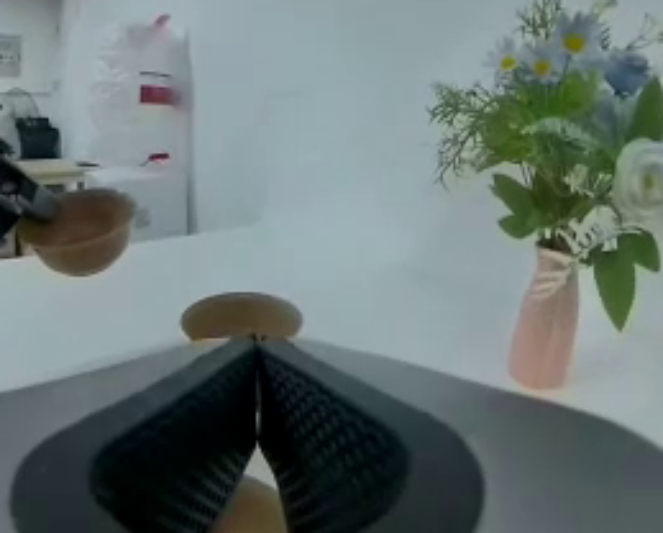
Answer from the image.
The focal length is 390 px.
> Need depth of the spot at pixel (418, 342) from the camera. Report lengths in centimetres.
It's about 45.2 centimetres away.
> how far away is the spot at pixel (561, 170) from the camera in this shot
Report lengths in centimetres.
Around 22.2 centimetres.
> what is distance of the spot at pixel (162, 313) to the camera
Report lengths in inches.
18.6 inches from the camera.
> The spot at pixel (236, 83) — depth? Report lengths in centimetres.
Roughly 89.3 centimetres from the viewpoint.
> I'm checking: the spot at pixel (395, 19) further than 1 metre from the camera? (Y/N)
N
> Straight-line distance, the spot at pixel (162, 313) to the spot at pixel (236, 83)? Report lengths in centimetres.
67.9 centimetres or so.
